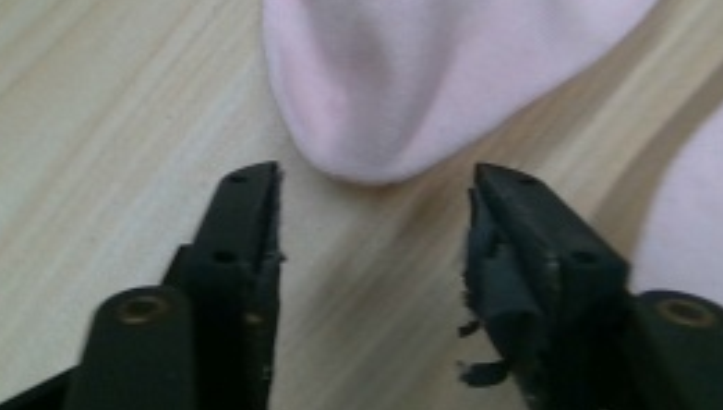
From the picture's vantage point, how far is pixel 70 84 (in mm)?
141

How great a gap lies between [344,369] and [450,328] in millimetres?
22

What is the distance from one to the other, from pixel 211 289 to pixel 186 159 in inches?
2.63

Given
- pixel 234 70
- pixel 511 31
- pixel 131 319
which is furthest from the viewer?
pixel 234 70

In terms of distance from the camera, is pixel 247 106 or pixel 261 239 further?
pixel 247 106

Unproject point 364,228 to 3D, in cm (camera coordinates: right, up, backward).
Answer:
(0.0, -0.5, -12.5)

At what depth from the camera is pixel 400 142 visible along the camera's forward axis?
118mm

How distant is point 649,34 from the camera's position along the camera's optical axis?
12.5 cm

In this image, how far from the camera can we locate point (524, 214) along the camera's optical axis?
0.09m

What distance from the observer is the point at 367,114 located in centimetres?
12.0

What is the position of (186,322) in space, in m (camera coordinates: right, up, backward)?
(-0.020, -0.013, -0.068)

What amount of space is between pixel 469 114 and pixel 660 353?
0.203 ft

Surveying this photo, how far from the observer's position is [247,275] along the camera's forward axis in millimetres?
75

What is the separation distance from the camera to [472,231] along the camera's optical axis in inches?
4.26

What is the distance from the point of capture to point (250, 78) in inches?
5.32

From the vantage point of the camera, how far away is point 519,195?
0.295 ft

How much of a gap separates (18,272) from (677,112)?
0.477ft

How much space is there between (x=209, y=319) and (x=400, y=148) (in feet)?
0.19

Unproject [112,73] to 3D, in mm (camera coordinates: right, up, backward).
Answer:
(-60, 32, -140)

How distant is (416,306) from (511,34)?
56 mm

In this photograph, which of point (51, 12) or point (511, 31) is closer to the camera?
point (511, 31)

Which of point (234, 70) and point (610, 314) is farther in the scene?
point (234, 70)

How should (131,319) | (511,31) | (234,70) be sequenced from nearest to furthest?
(131,319) < (511,31) < (234,70)
